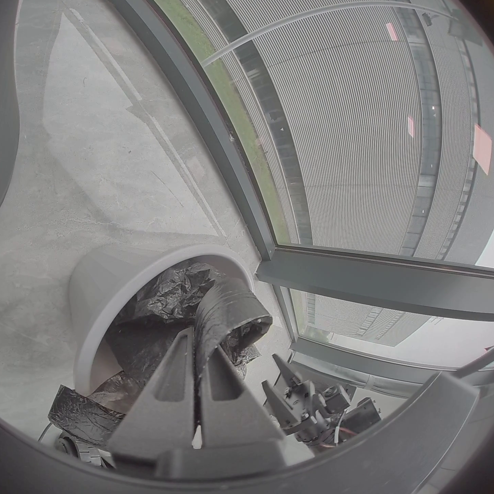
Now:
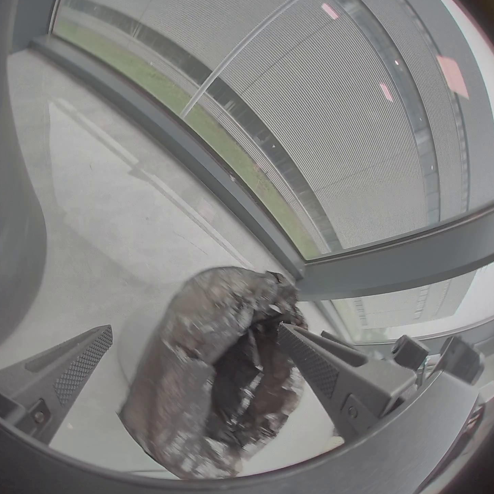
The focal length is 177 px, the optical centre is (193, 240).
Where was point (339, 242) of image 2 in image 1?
[311, 239]
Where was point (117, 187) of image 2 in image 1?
[106, 110]
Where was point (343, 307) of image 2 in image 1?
[297, 299]
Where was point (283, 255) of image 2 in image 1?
[258, 232]
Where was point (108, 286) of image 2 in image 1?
[71, 214]
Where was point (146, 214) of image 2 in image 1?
[130, 147]
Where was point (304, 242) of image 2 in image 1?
[279, 229]
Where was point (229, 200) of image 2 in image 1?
[220, 160]
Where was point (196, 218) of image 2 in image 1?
[181, 167]
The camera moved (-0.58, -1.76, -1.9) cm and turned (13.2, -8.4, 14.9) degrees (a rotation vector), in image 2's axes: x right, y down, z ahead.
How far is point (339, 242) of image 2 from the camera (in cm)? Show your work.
In image 1: (311, 239)
Lens distortion: too large to triangulate
Depth by eye ≈ 57.0 cm
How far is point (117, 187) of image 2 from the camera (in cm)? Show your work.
In image 1: (106, 110)
Lens distortion: too large to triangulate
Depth by eye ≈ 36.4 cm
